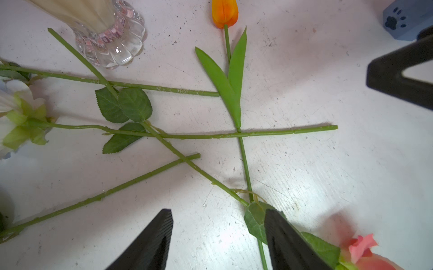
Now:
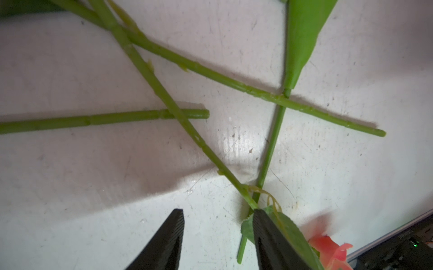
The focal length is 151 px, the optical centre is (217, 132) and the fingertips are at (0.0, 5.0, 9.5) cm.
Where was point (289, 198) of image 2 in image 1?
[285, 200]
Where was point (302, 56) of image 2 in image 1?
[236, 111]
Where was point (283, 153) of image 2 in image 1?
[258, 165]
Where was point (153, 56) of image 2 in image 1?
[171, 139]
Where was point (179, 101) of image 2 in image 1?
[185, 153]
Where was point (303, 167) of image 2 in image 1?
[282, 171]
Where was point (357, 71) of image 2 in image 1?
[283, 101]
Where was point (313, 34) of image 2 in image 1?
[237, 100]
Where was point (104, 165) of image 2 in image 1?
[159, 196]
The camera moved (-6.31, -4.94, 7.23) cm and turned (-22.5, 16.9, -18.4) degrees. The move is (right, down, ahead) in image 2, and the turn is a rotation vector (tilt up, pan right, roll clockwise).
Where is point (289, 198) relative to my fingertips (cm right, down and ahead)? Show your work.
Same point in image 1: (285, 200)
Lens distortion: small
Corrected for the turn = (285, 200) rotated by (22.5, -16.9, 18.4) degrees = (221, 143)
Shift in x = 221 - 289 = -68 px
Pixels from centre = 221 - 217 = 4 px
Depth = (focal length * move right - pixels from centre * move ahead) / shift = (151 * (-6.31) - 4 * 7.23) / (-68) = (-952.81 - 28.92) / (-68) = -981.73 / (-68) = 14.4 cm
Right of the camera ~ 6.9 cm
Down from the camera ~ 5.9 cm
Offset = (right, down, depth) - fingertips = (6.9, 5.9, 14.4) - (0.0, 5.0, 9.5) = (6.9, 0.9, 4.9) cm
Between the fingers? no
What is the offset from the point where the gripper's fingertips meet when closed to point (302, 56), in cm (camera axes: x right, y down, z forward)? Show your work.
Same point in image 1: (236, 111)
Lens distortion: small
Corrected for the turn = (236, 111) rotated by (22.5, -16.9, 18.4) degrees = (208, 45)
Shift in x = 208 - 302 = -94 px
Pixels from centre = 208 - 217 = -9 px
Depth = (focal length * move right - pixels from centre * move ahead) / shift = (151 * (-6.31) - (-9) * 7.23) / (-94) = (-952.81 - (-65.07)) / (-94) = -887.74 / (-94) = 9.4 cm
Right of the camera ~ 5.3 cm
Down from the camera ~ -4.5 cm
Offset = (right, down, depth) - fingertips = (5.3, -4.5, 9.4) - (0.0, 5.0, 9.5) = (5.3, -9.5, -0.1) cm
Between the fingers? no
